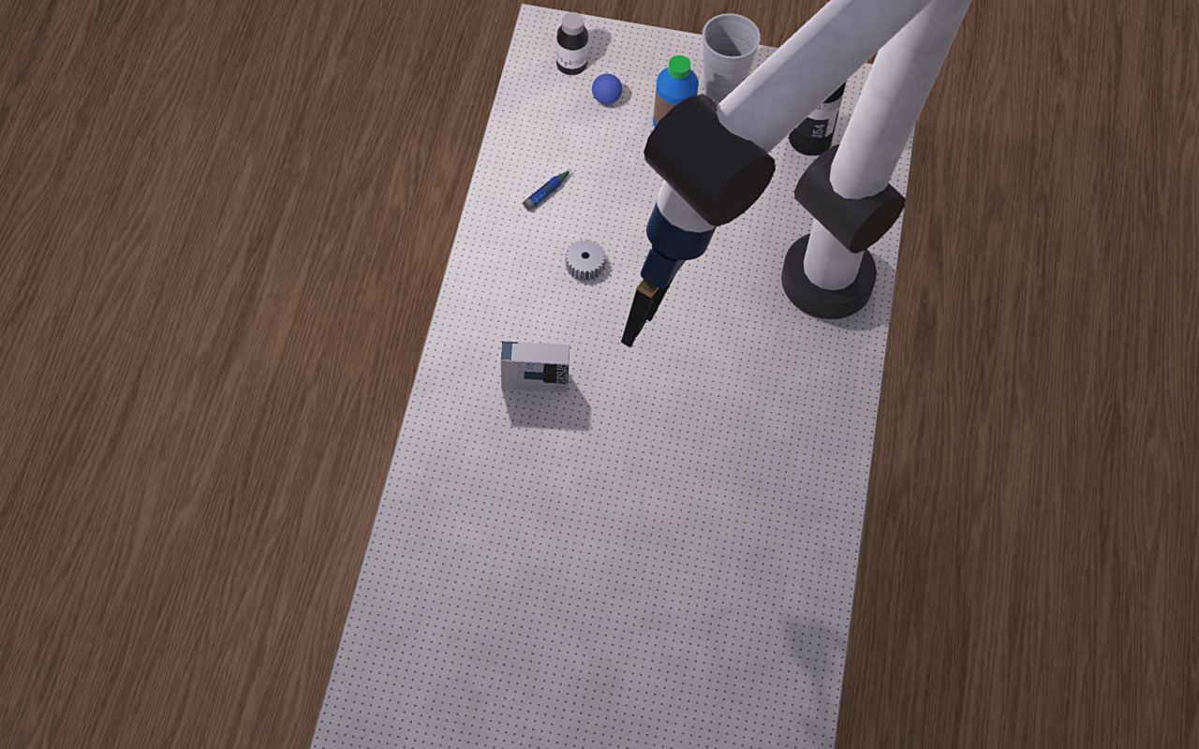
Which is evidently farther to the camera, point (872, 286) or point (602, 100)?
point (602, 100)

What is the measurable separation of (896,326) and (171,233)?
1270mm

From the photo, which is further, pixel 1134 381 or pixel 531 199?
pixel 1134 381

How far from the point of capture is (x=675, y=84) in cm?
234.3

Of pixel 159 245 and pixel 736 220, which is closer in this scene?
pixel 736 220

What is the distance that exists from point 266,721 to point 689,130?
4.273 feet

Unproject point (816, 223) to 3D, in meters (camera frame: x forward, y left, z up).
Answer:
(2.188, -0.270, 0.189)

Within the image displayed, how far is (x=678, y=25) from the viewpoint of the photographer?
333.9 cm

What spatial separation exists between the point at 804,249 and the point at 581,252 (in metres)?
0.292

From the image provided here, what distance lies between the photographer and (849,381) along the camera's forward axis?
7.358 feet

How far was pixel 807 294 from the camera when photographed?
2.265 m

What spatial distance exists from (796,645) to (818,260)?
49.4 centimetres

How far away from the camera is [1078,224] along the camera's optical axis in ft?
10.308

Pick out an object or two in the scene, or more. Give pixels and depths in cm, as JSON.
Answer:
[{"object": "ball", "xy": [607, 89], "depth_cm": 241.7}, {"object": "box", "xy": [535, 366], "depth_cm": 216.6}]

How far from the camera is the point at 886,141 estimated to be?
202.4cm

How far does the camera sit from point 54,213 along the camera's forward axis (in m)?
3.076

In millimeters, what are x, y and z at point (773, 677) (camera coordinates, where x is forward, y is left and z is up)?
(2042, -202, -352)

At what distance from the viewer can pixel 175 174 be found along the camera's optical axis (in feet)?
10.260
